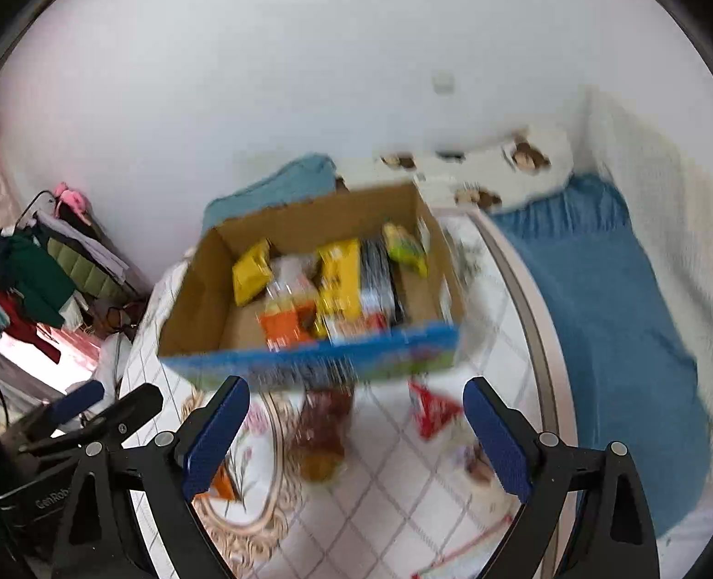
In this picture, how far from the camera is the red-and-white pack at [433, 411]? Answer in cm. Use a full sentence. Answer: The red-and-white pack at [433, 411] is at a depth of 29.0cm.
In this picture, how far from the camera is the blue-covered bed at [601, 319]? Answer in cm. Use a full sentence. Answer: The blue-covered bed at [601, 319] is at a depth of 56.6cm.
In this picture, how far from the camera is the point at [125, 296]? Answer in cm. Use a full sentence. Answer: The point at [125, 296] is at a depth of 173.9cm.
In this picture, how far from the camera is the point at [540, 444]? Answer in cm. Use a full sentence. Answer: The point at [540, 444] is at a depth of 6.1cm.
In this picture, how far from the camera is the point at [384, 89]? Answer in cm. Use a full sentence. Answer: The point at [384, 89] is at a depth of 88.9cm.
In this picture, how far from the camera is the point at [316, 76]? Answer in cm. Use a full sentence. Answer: The point at [316, 76] is at a depth of 84.8cm.
